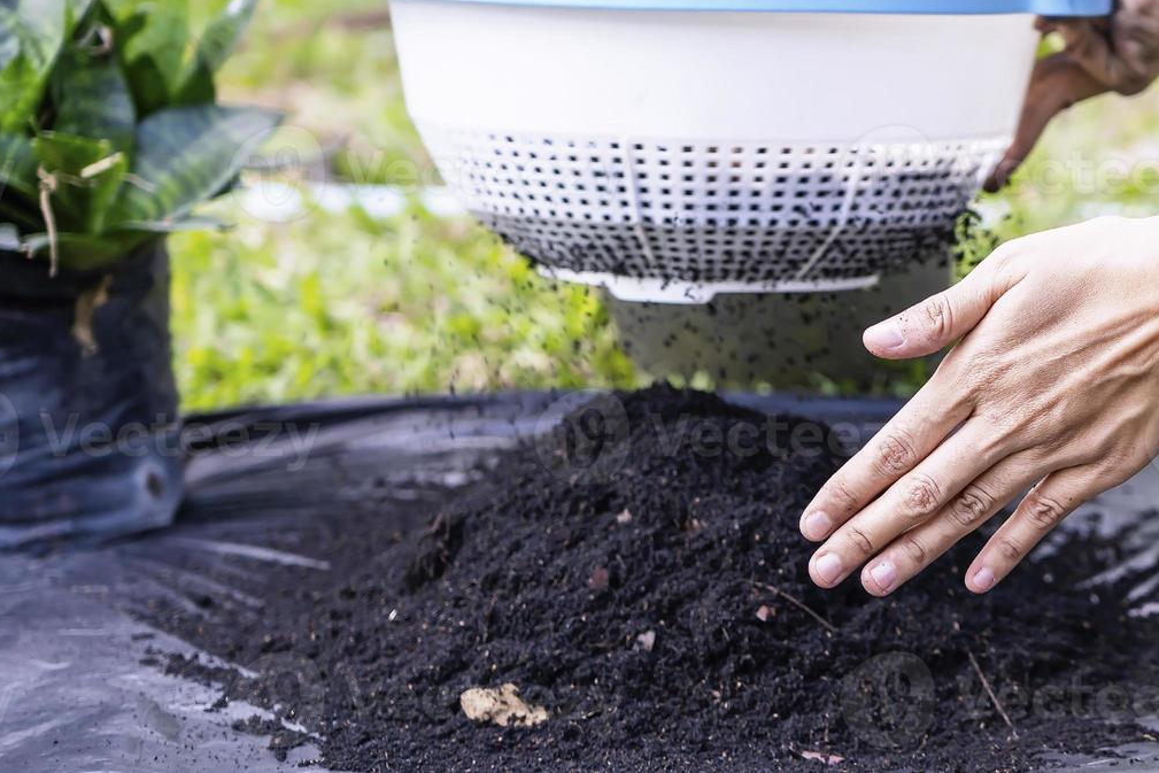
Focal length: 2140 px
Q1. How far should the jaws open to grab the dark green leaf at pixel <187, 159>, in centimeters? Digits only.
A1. 4.7

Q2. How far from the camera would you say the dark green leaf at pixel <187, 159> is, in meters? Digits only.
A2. 0.980

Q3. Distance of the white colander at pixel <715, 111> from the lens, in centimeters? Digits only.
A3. 79.8

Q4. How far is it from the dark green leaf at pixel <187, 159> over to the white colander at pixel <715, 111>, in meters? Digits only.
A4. 0.299

